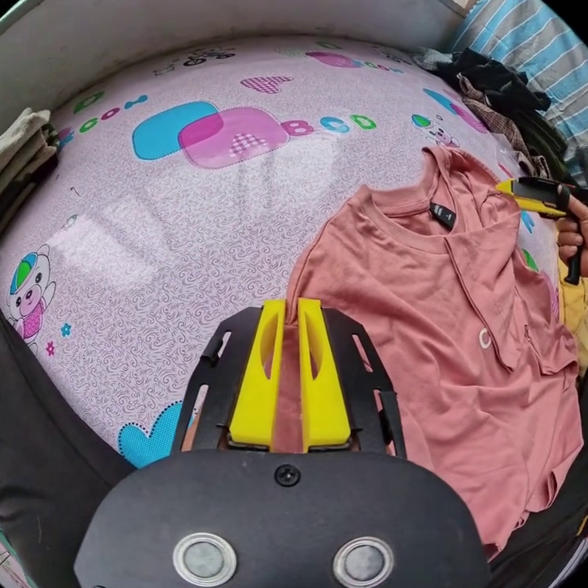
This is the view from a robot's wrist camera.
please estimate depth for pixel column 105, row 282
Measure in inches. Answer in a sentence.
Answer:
In this image, the depth of pixel column 105, row 282 is roughly 7.0 inches.
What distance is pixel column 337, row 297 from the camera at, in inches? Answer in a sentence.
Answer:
The camera sees pixel column 337, row 297 at a depth of 7.9 inches.
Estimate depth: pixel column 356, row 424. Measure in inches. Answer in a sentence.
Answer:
The depth of pixel column 356, row 424 is 2.5 inches.
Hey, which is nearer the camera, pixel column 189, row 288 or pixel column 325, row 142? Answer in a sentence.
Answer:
Looking at pixel column 189, row 288 and pixel column 325, row 142, the camera sits closer to pixel column 189, row 288.
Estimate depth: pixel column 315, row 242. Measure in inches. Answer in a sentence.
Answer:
The camera sees pixel column 315, row 242 at a depth of 8.4 inches.
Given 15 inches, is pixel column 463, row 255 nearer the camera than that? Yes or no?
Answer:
yes
